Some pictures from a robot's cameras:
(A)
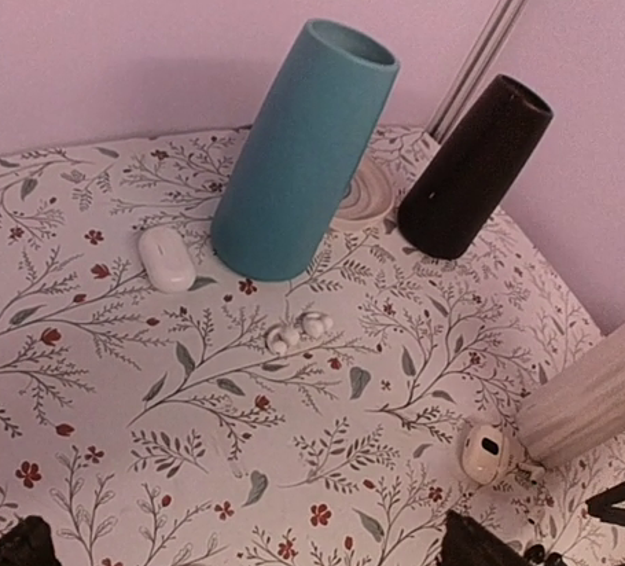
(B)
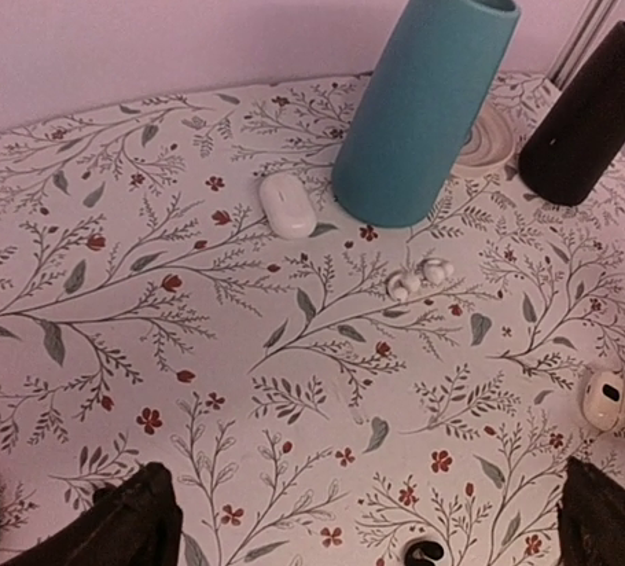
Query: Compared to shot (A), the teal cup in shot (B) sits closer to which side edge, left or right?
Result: right
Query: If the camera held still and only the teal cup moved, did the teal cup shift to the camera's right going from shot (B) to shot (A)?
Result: no
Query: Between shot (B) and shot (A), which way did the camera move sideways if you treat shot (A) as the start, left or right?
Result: left
